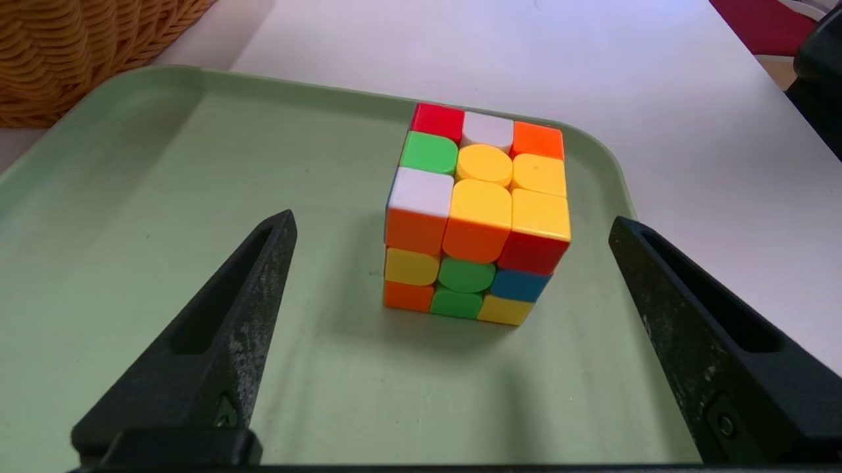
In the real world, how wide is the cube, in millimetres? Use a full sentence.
Width-wise, the cube comes in at 55 millimeters.

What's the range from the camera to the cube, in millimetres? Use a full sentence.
The camera sees the cube at a depth of 126 millimeters.

